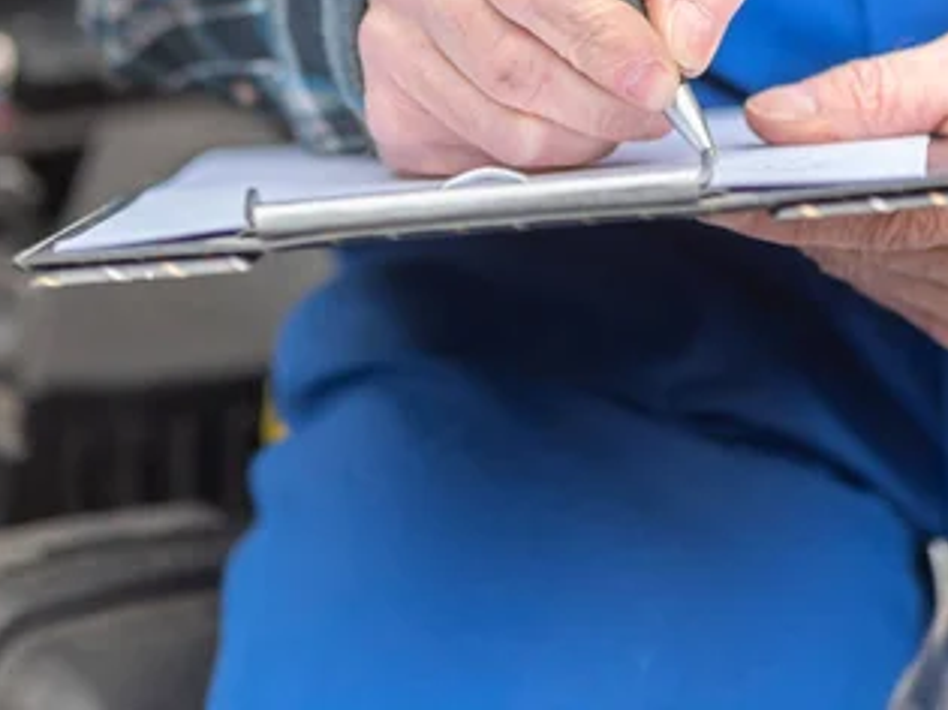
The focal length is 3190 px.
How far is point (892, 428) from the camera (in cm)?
99.7
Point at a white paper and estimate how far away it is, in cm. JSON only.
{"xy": [356, 175], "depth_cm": 89.1}
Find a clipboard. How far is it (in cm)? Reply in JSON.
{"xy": [486, 200], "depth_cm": 76.5}
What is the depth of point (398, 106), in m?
0.884
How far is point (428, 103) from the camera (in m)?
0.868
